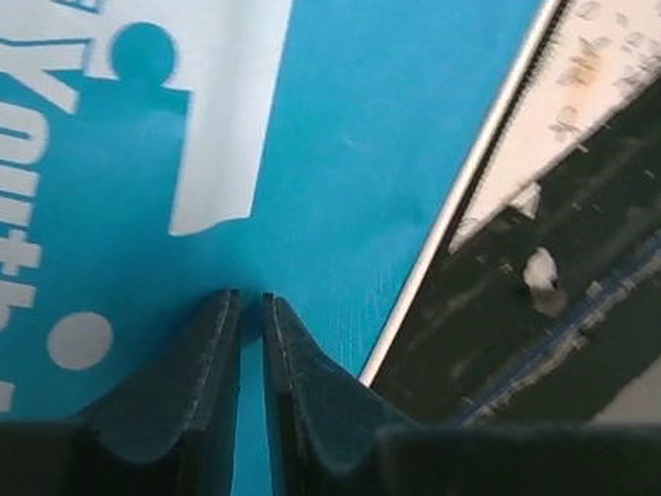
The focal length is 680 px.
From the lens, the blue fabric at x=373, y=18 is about 14.4 centimetres away.
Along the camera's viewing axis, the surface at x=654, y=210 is 25.1 centimetres out.
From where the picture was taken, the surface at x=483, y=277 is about 22.2 centimetres away.
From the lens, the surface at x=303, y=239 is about 15.7 centimetres away.
